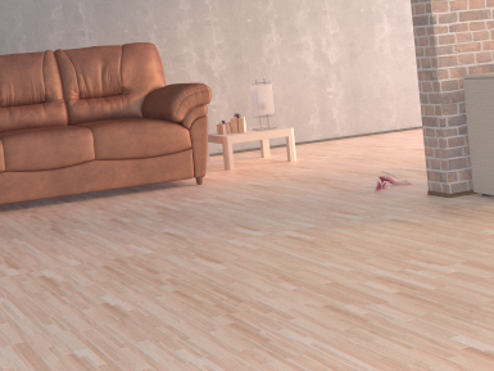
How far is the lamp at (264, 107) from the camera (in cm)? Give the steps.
Endpoints: (260, 81), (265, 127)
Real size: about 34.4 cm
Size in pixels = sqrt((265 - 260)^2 + (127 - 81)^2) = 46 px
Focal length: about 1140 px
Distance = focal length * real size / size in pixels = 1140 * 34.4 / 46 = 852.5 cm
